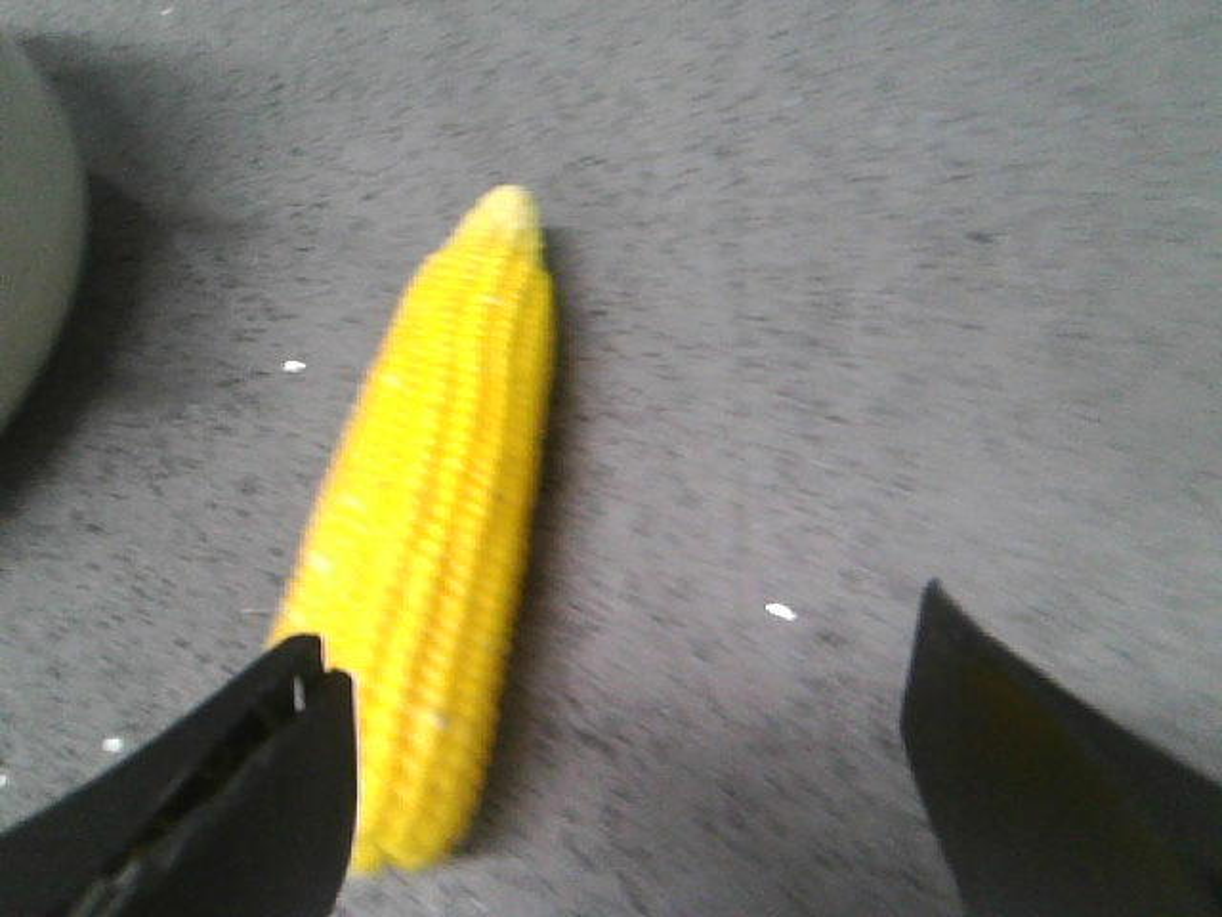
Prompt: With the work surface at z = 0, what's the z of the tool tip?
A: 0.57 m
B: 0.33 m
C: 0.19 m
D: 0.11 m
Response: D

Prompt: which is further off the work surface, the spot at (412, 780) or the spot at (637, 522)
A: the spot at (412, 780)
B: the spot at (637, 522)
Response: A

